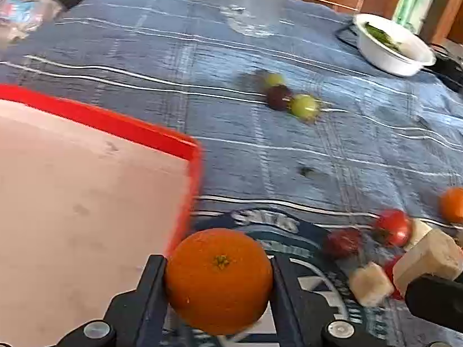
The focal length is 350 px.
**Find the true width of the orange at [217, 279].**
33 mm

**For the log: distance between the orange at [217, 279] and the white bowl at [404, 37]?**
602 mm

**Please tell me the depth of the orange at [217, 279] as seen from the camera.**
98 mm

